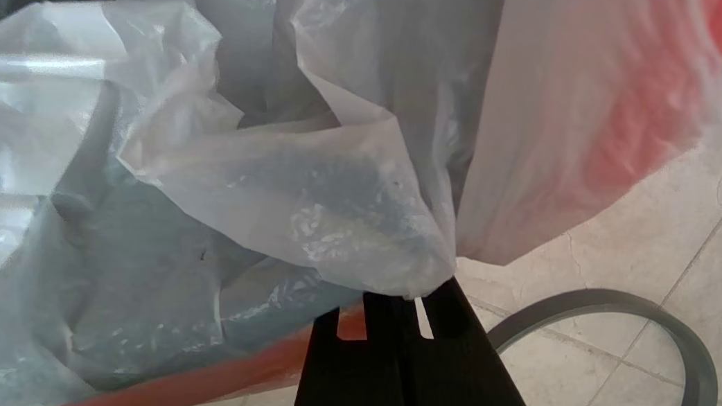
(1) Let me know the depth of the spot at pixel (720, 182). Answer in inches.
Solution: It's roughly 14.5in from the lens.
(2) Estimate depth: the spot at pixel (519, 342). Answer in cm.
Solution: About 39.4cm.
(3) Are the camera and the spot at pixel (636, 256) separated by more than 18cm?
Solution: Yes
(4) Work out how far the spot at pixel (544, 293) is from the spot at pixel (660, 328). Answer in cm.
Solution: approx 12.2cm
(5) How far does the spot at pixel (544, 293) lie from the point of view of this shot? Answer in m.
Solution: The spot at pixel (544, 293) sits about 0.382m away.
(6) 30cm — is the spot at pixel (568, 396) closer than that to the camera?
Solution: No
